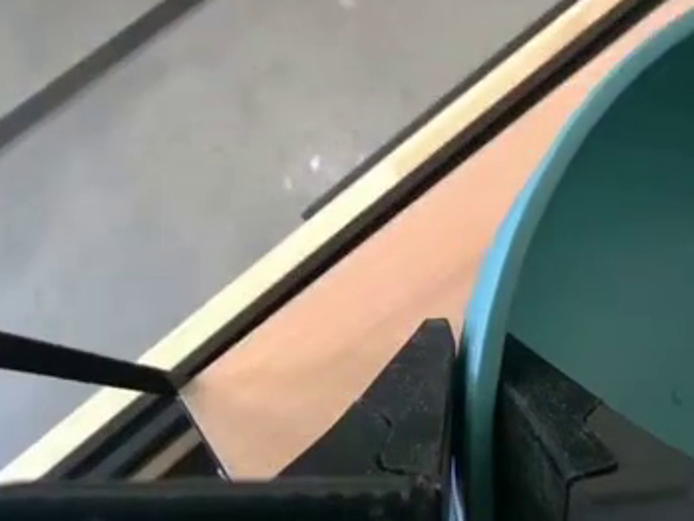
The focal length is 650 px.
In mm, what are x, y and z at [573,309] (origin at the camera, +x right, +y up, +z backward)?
(44, -9, -121)

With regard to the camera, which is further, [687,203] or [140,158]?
[140,158]

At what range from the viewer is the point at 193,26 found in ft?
4.713

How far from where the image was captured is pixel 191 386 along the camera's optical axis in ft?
0.767

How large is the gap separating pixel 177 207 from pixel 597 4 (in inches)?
44.90

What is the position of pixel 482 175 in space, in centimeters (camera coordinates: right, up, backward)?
(5.1, 3.2, -23.7)

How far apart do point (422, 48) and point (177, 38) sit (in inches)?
21.79

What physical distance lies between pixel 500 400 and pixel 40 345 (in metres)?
0.146

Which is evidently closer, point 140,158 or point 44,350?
point 44,350

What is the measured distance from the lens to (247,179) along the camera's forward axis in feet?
4.219

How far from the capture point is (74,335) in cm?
128.1

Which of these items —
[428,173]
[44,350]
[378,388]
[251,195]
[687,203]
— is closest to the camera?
[378,388]

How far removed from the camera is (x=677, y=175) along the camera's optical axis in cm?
12.0

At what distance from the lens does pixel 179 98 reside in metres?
1.388

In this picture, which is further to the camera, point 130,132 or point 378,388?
point 130,132

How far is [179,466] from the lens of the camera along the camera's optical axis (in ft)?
0.826

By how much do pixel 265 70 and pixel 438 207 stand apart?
119.7 cm

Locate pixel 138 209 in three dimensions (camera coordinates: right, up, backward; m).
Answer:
(-0.417, 0.103, -1.331)

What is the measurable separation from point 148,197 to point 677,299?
1.299 m

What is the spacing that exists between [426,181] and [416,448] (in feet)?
0.644

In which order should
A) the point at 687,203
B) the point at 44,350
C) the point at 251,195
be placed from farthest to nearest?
the point at 251,195 → the point at 44,350 → the point at 687,203

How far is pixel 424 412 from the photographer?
0.072 metres

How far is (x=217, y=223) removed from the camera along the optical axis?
4.180ft
